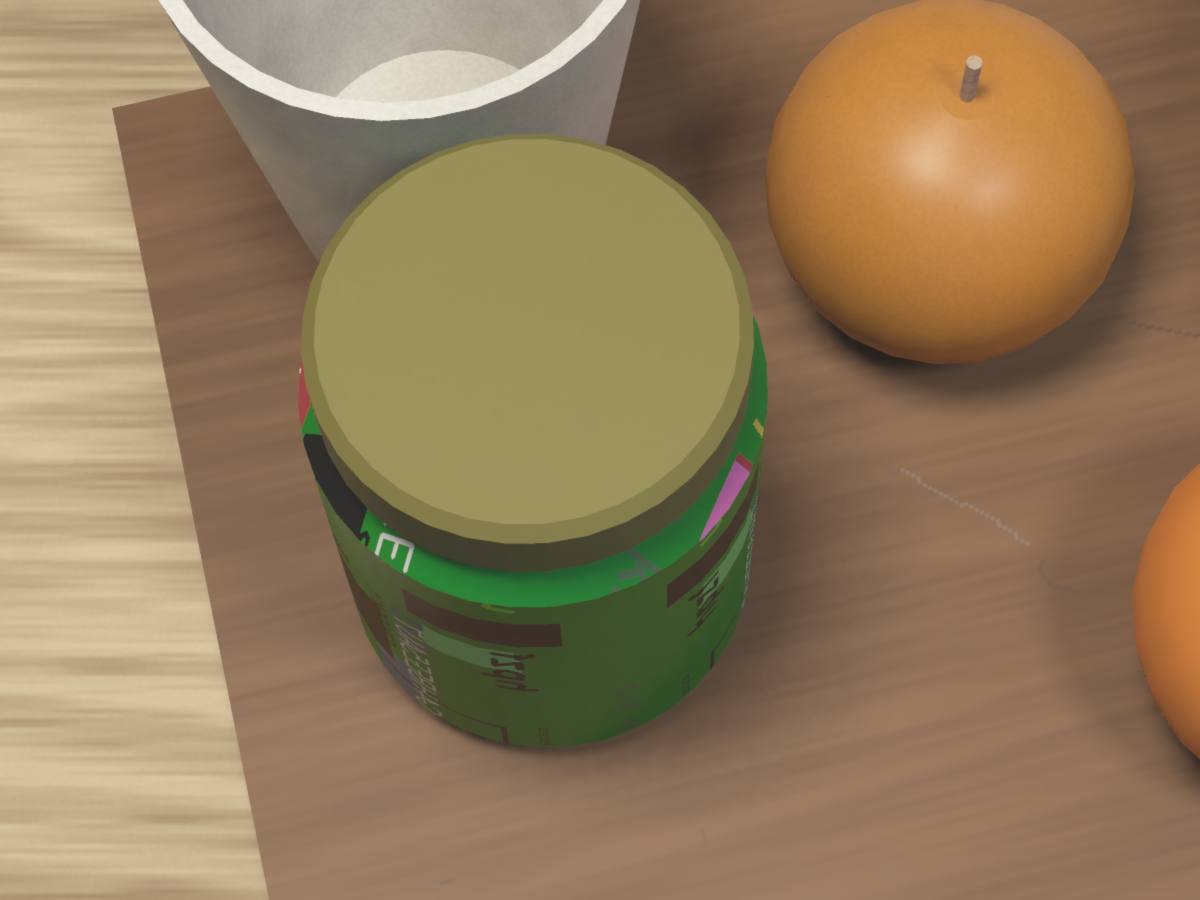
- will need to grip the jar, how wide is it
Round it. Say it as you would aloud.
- seven centimetres
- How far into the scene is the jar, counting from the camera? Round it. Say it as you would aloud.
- thirty-four centimetres
